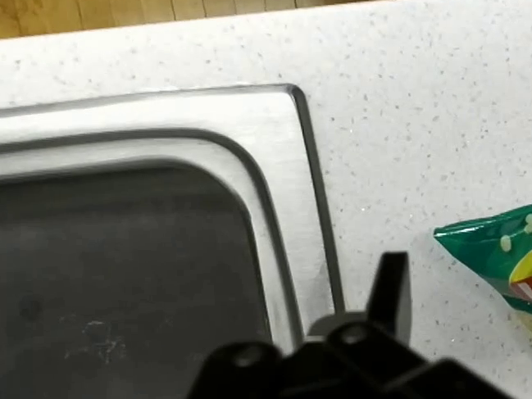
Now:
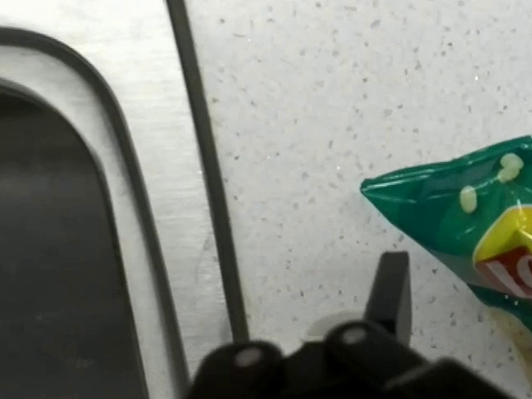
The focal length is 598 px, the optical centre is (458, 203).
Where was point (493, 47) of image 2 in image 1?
[516, 131]
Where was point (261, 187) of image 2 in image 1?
[357, 229]
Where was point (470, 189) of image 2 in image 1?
[507, 237]
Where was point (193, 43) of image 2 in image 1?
[313, 134]
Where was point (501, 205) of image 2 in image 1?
[526, 247]
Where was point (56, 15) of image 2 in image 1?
[223, 118]
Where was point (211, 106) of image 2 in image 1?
[324, 176]
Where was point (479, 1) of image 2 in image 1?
[506, 101]
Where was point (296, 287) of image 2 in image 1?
hidden
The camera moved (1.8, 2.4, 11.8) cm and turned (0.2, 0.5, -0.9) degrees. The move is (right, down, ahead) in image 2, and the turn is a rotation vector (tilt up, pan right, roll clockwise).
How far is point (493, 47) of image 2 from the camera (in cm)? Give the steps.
In image 1: (516, 131)
Lens distortion: small
With the camera's turn undone = (516, 131) rotated by (-0.2, -0.5, 0.9) degrees = (512, 134)
Shift in y = 134 - 47 = 87 px
Pixels from centre = 134 - 203 = -69 px
Depth = (focal length · move down - pixels from centre · move ahead) / shift = (598 · 2.4 - (-69) · 11.8) / 87 = (1435.2 - (-814.2)) / 87 = 2249.4 / 87 = 25.9 cm
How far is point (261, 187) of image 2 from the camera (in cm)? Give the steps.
In image 1: (357, 229)
Lens distortion: small
With the camera's turn undone = (357, 229) rotated by (-0.2, -0.5, 0.9) degrees = (351, 229)
Shift in x = 351 - 261 = 90 px
Pixels from centre = 351 - 458 = -107 px
Depth = (focal length · move right - pixels from centre · move ahead) / shift = (598 · 1.8 - (-107) · 11.8) / 90 = (1076.4 - (-1262.6)) / 90 = 2339 / 90 = 26.0 cm
